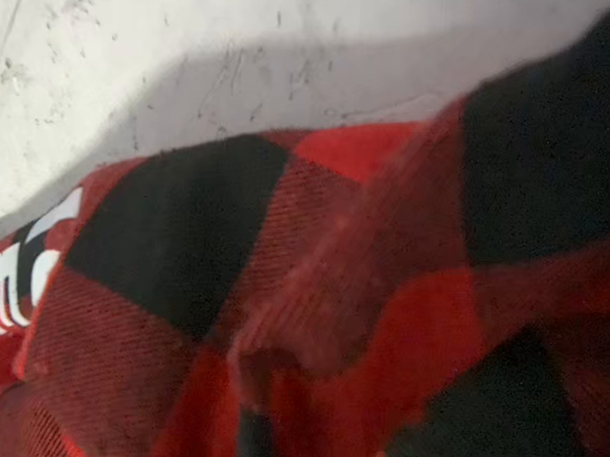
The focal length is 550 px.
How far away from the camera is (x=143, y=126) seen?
5.74 inches

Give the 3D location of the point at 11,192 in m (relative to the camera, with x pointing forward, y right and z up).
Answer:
(0.185, -0.105, 0.012)

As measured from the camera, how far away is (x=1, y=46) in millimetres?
168

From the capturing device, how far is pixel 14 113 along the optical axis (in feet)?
0.569

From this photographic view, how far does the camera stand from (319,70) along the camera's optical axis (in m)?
0.117

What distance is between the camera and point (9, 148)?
0.179m

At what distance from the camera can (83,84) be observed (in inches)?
6.04

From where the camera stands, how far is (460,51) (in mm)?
104

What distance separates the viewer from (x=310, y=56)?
0.386ft

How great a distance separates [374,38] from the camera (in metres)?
0.110
